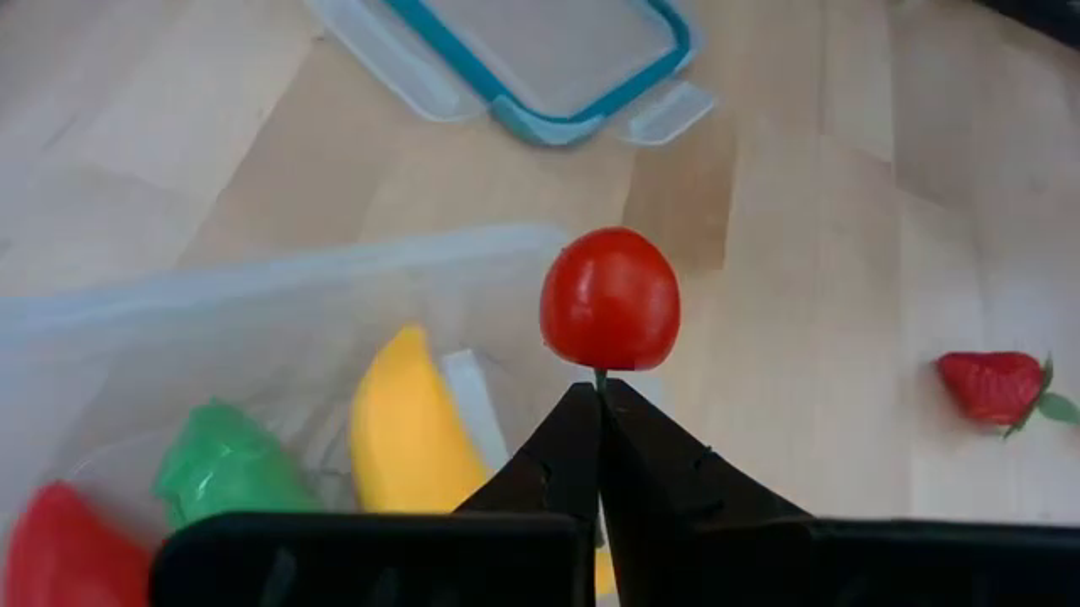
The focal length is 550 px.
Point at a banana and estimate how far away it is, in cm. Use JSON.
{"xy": [405, 420], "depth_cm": 14.2}
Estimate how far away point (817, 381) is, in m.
0.226
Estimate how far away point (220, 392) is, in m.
0.163
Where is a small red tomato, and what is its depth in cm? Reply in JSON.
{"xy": [610, 299], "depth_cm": 8.8}
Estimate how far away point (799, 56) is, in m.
0.306
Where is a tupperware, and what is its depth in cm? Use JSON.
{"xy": [253, 304], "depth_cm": 17.6}
